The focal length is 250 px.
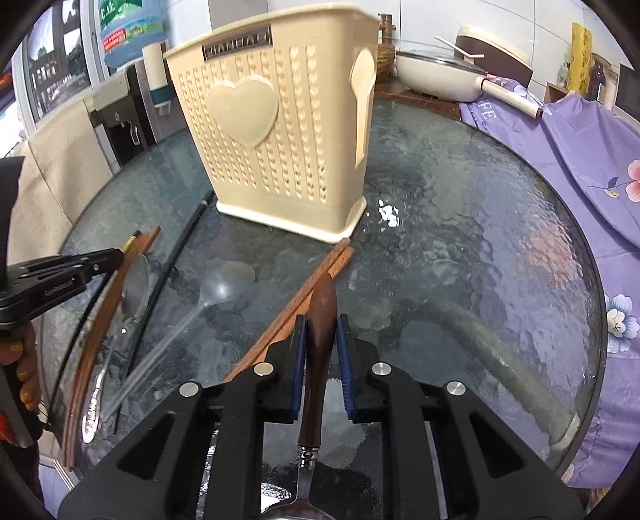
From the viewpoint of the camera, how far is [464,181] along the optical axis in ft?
0.789

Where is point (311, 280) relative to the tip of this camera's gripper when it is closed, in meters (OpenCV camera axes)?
(-0.007, -0.022, 0.027)

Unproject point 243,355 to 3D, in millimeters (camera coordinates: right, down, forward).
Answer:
(-45, 57, 132)

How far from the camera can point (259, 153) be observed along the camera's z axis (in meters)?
0.151

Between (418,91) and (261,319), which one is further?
(418,91)

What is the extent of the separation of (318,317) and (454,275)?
0.359 feet

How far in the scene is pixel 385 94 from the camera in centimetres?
52.4

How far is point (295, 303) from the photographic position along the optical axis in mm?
146

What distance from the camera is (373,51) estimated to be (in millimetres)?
104

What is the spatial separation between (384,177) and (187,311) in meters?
0.222

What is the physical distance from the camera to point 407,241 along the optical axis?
0.183 meters

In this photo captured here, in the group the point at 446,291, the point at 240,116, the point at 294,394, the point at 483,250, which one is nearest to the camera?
the point at 294,394

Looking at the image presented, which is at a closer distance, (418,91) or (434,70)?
(434,70)

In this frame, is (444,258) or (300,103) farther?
(444,258)

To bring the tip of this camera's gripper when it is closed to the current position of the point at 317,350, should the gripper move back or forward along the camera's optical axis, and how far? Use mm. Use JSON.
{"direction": "back", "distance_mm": 21}

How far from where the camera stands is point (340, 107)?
0.108 meters

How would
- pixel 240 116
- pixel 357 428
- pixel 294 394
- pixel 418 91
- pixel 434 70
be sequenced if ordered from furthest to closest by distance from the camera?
1. pixel 418 91
2. pixel 434 70
3. pixel 240 116
4. pixel 357 428
5. pixel 294 394

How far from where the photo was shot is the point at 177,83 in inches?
4.78

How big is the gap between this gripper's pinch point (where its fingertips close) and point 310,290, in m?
0.028

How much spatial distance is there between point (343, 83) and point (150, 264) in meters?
0.204

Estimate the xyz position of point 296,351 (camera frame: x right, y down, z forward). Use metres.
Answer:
(-0.009, 0.035, 0.086)

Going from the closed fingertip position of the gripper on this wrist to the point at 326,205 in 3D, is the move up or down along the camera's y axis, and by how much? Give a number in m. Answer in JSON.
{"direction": "up", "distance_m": 0.072}

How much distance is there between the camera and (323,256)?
0.581 ft

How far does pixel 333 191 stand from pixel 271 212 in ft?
0.208

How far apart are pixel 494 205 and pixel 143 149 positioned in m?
1.030

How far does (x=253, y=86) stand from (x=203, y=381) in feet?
0.565

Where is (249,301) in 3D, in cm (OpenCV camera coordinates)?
(-4.7, 2.9, 15.5)
